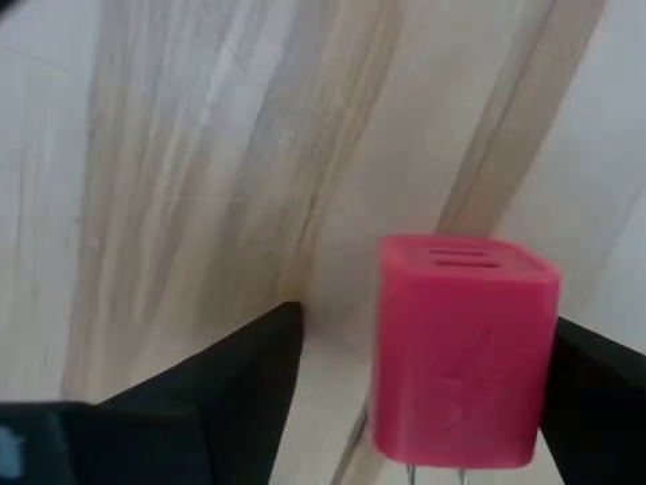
The camera sees point (431, 421) at a depth of 8.1 cm.
The camera sees the red plug-shaped block at pixel (464, 353) at a depth of 7.8 cm.
The camera sees point (82, 183) at a depth of 11.0 cm.
The camera sees point (132, 39) at a depth of 10.1 cm.
The camera sees point (168, 140) at a depth of 10.6 cm.
